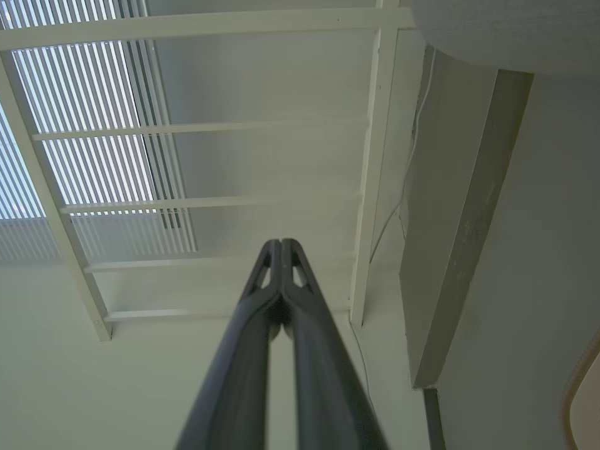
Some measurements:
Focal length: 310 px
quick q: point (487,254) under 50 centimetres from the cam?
No
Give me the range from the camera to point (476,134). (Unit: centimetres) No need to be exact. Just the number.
63
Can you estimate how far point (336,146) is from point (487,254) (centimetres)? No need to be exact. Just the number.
51
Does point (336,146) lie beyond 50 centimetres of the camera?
Yes
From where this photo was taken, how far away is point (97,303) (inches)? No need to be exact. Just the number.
35
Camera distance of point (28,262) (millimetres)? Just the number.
1003
